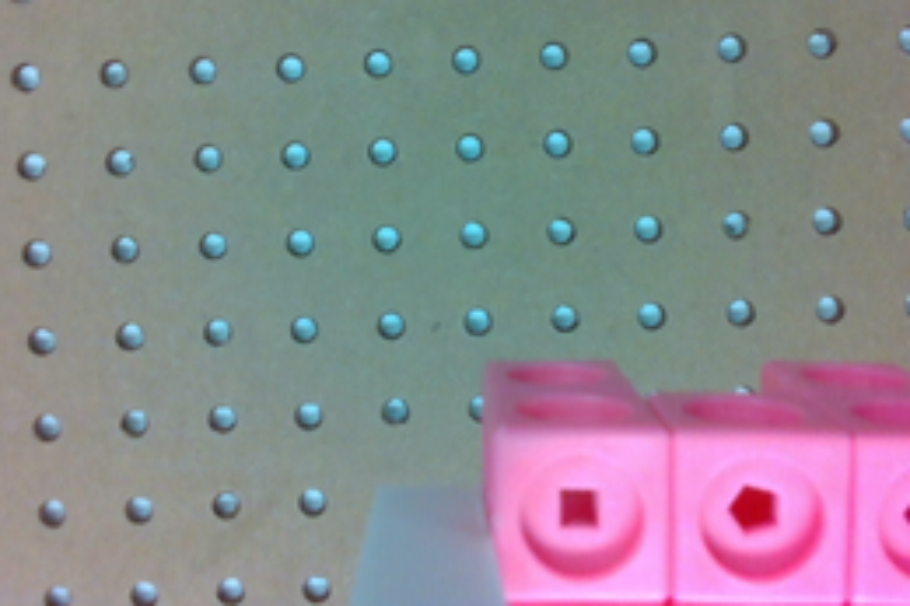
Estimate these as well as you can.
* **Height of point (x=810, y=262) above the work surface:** 0 millimetres.
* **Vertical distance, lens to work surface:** 310 millimetres.
